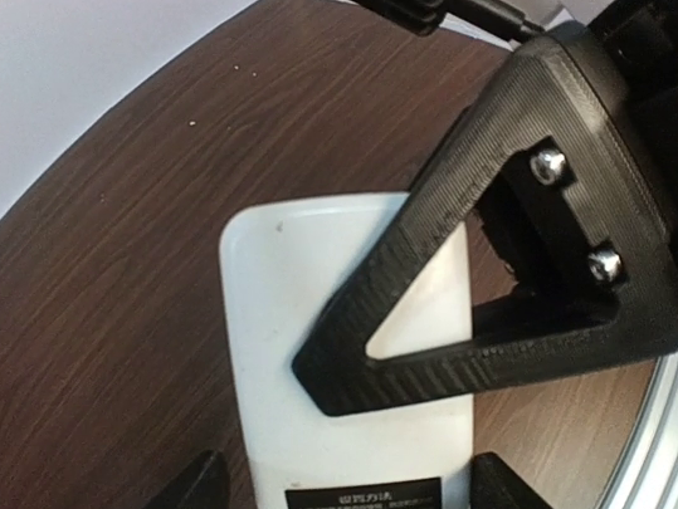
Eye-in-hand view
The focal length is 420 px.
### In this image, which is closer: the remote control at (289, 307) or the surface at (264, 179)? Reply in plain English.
The remote control at (289, 307).

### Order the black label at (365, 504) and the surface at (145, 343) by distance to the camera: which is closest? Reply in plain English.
The nearer one is the black label at (365, 504).

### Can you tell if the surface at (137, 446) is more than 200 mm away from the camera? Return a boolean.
True

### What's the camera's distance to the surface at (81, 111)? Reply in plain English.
It's roughly 499 mm from the lens.

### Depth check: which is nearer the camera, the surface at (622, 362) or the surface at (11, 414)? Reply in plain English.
The nearer one is the surface at (622, 362).

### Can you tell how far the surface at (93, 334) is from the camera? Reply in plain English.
I'd estimate 343 mm.

